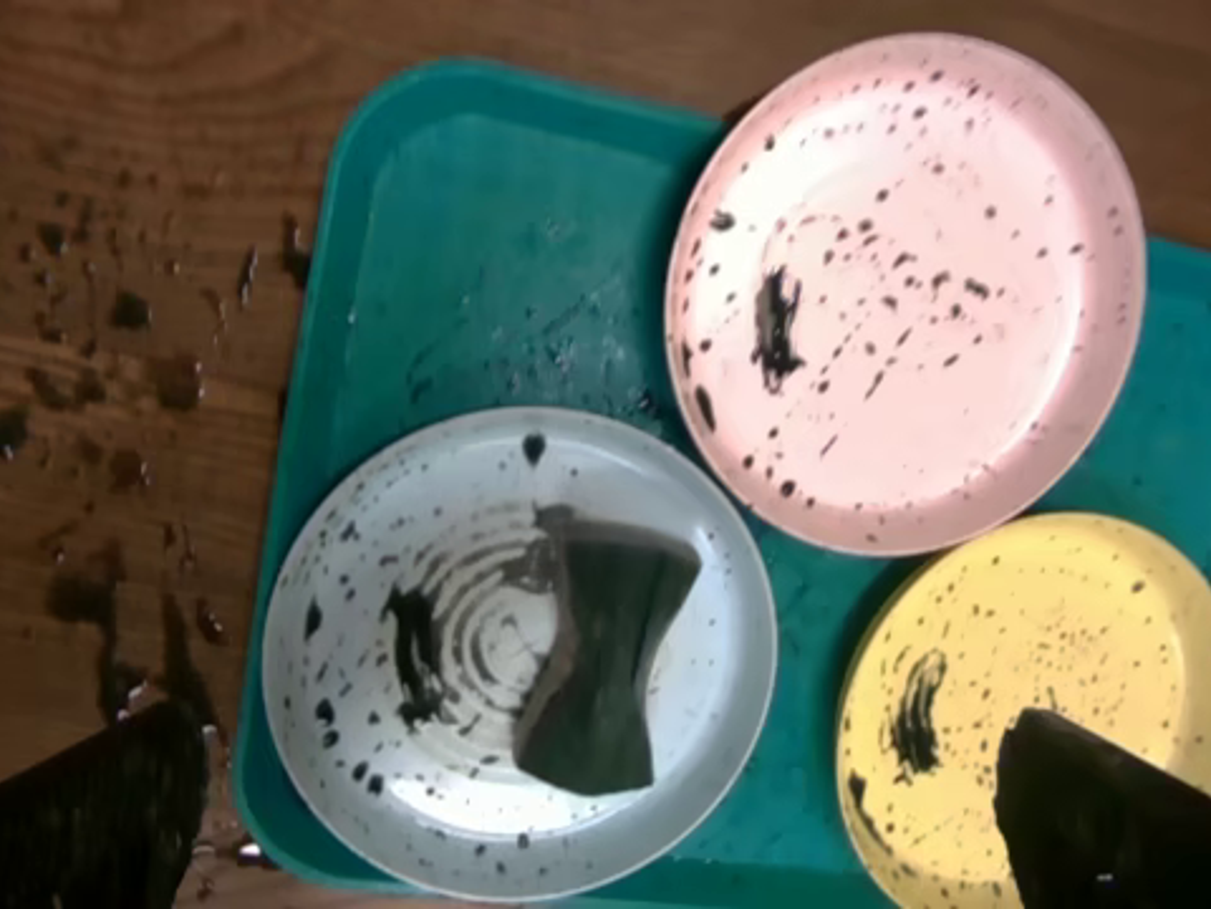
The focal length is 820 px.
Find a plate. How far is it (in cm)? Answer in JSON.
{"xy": [906, 273], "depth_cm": 30.9}
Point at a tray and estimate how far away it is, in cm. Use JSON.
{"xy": [513, 175], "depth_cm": 29.5}
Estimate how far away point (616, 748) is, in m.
0.287
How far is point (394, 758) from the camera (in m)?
0.310
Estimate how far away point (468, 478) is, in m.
0.301
